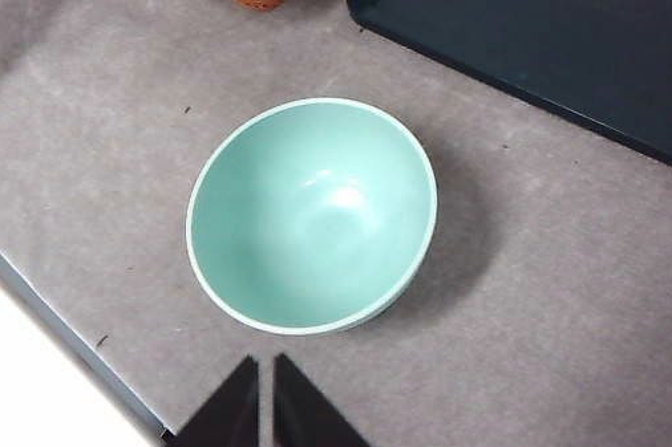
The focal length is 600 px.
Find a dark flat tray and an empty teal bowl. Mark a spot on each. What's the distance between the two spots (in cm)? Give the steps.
Dark flat tray: pixel (543, 9), depth: about 33.4 cm
Empty teal bowl: pixel (312, 215), depth: about 33.5 cm
Gap across the image: about 17.1 cm
Depth gap = 33.5 - 33.4 = 0.1 cm
Total distance = sqrt(gap across the image^2 + depth gap^2) = sqrt(17.1^2 + 0.1^2) = 17.1 cm
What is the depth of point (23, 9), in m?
0.488
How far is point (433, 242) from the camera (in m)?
0.310
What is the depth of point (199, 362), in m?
0.327
